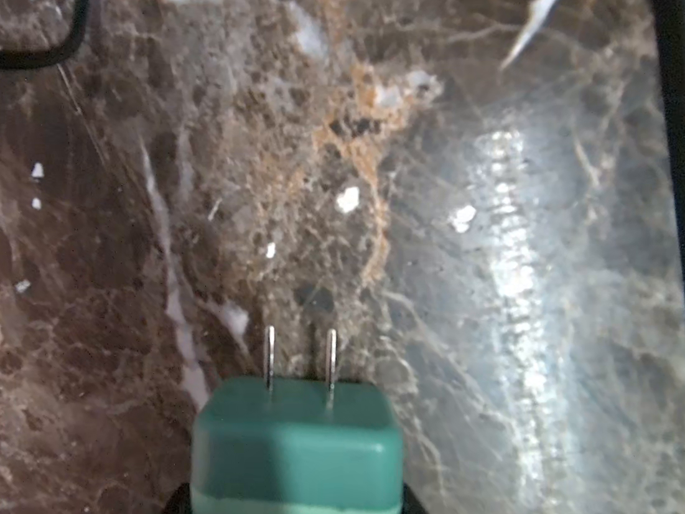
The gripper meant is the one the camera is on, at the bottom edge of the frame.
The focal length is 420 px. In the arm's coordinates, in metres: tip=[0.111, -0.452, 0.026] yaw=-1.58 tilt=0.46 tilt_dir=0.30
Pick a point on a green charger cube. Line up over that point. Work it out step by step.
Green charger cube: at (297, 451)
Going straight down, the gripper lands at: (293, 504)
Offset right in the picture ≈ 0.003 m
Offset up in the picture ≈ 0.020 m
Picture right, in the arm's axes = (cos(yaw), sin(yaw)) = (cos(-1.58), sin(-1.58)) = (-0.009, -1.000)
Picture up, in the arm's axes = (-sin(yaw), cos(yaw)) = (1.000, -0.009)
Move = offset right · picture right + offset up · picture up = 0.003 · (-0.009, -1.000) + 0.020 · (1.000, -0.009) = (0.020, -0.003) m
Target = tip + move = (0.111, -0.452) + (0.020, -0.003) = (0.131, -0.455) m
Length of the move = √(0.020² + (-0.003)²) = 0.02022 m
Already lined up (within 0.02 m)? 0.02022 ≥ 0.02, so no
